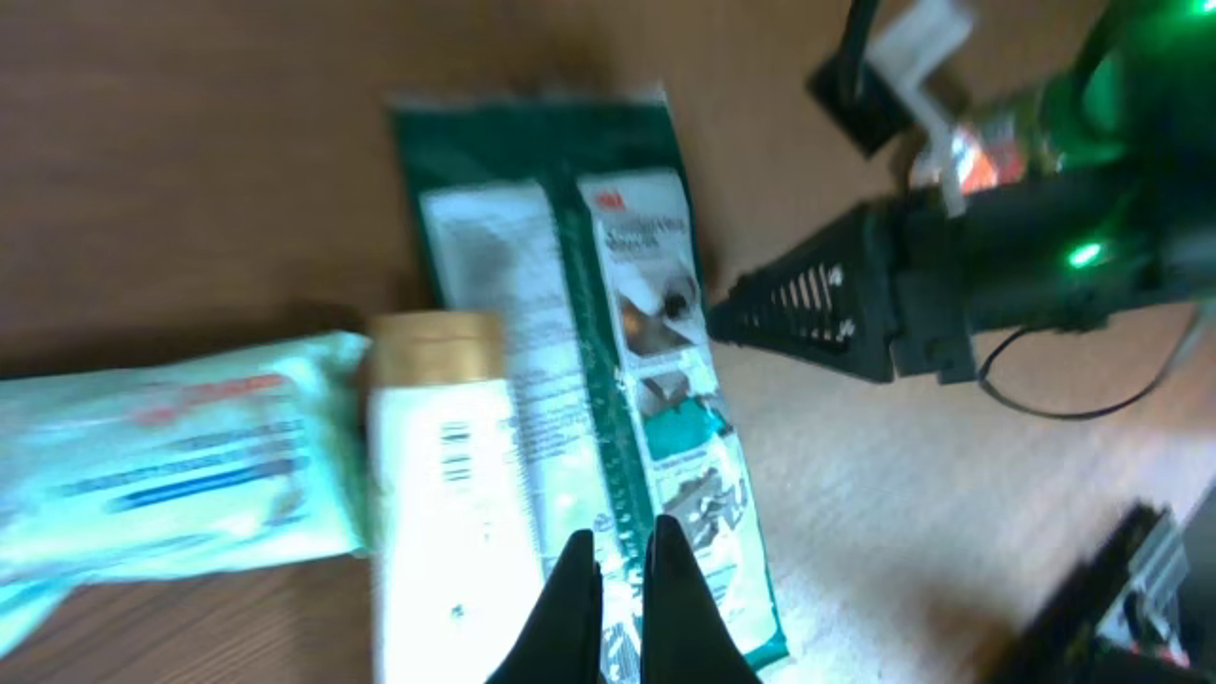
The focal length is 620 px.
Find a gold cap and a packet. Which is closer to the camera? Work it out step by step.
Gold cap: at (437, 348), depth ~ 21.9 cm
Packet: at (179, 466), depth ~ 18.7 cm
Compare the depths: 18.7 < 21.9
Closer: packet
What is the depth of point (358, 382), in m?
0.230
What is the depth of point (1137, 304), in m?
0.215
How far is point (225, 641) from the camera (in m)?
0.217
